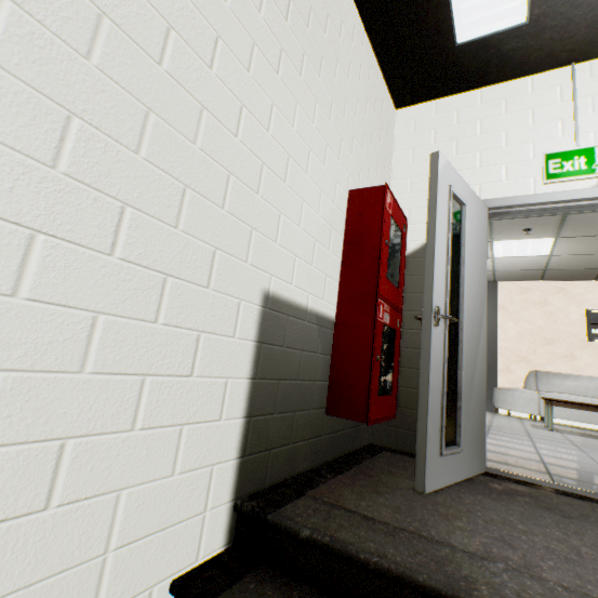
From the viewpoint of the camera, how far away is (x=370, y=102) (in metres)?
2.93

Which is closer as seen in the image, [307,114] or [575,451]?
[307,114]

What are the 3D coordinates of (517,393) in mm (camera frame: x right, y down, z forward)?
(4795, 2040, 7777)

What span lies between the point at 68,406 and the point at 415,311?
2.74 m

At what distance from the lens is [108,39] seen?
37.9 inches

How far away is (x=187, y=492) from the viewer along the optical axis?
129 centimetres

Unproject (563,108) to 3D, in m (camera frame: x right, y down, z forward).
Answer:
(2.22, -1.60, 2.85)

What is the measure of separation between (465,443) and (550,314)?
7.87 meters

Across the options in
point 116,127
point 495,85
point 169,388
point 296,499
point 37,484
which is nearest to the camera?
point 37,484

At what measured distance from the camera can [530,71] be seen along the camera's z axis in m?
2.99

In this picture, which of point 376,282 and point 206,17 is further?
point 376,282

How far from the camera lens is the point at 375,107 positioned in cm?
306

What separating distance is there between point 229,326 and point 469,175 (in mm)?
2776

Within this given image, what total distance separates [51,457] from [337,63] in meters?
2.66

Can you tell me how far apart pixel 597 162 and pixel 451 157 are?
1079 mm

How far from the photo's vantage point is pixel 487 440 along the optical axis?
409 centimetres

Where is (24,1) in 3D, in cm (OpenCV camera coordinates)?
(-66, -71, 79)

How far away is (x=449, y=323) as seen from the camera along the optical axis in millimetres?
2312

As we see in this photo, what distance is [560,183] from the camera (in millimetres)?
2757

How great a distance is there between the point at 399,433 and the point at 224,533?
1.90 metres

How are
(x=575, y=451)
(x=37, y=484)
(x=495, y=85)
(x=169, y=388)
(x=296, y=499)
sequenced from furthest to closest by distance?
1. (x=575, y=451)
2. (x=495, y=85)
3. (x=296, y=499)
4. (x=169, y=388)
5. (x=37, y=484)

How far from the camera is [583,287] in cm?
822

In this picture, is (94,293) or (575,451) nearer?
(94,293)
